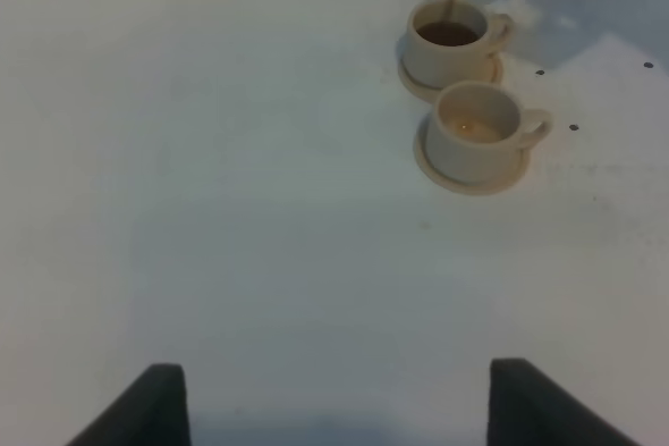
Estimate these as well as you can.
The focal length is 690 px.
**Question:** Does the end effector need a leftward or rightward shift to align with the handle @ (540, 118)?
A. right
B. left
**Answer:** A

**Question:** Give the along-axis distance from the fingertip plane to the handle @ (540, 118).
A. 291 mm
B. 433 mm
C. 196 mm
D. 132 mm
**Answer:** A

